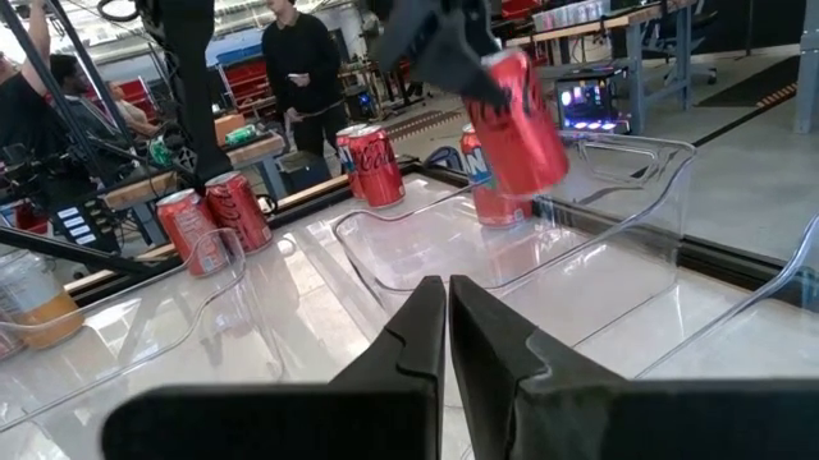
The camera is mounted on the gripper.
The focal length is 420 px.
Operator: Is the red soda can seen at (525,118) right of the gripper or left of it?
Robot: right
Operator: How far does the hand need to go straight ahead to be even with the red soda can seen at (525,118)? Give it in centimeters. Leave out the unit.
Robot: 26.0
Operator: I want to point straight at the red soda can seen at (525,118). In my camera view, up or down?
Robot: up
